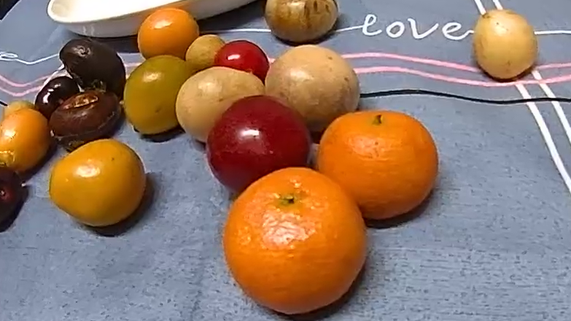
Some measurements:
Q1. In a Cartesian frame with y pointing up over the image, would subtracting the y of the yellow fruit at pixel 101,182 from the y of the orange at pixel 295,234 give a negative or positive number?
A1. Negative

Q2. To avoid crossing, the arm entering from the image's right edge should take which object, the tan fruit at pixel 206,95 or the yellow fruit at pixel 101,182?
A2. The tan fruit

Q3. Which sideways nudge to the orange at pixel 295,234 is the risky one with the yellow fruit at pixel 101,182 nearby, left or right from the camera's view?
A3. Left

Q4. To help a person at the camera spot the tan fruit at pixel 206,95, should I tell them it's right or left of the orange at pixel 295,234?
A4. Left

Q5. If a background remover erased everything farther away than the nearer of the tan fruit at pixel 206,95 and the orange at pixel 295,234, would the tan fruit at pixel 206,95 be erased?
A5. Yes

